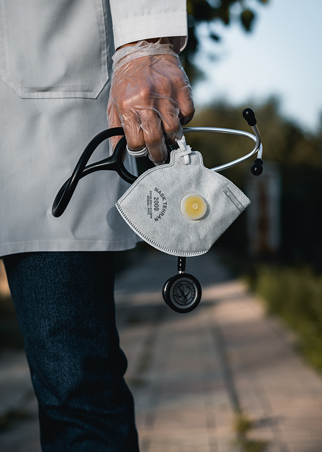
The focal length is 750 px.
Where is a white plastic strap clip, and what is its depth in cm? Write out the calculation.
Location: (184, 149)
Opposite edges: (181, 137), (188, 164)
Size in the image = √((188 - 181)² + (164 - 137)²) = 28 px
Physical size ≈ 3.2 cm
Depth = focal length · physical size / size in the image = 750 · 3.2 / 28 = 85.7 cm
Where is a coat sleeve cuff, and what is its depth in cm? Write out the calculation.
Location: (152, 30)
Opposite edges: (113, 30), (186, 29)
Size in the image = √((186 - 113)² + (30 - 29)²) = 73 px
Physical size ≈ 8.6 cm
Depth = focal length · physical size / size in the image = 750 · 8.6 / 73 = 88.4 cm
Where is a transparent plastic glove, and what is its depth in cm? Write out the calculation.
Location: (149, 98)
Opposite edges: (144, 41), (155, 163)
Size in the image = √((155 - 144)² + (163 - 41)²) = 122 px
Physical size ≈ 13.9 cm
Depth = focal length · physical size / size in the image = 750 · 13.9 / 122 = 85.5 cm
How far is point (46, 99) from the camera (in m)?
0.932
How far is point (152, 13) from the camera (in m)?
0.873
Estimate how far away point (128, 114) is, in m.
0.843
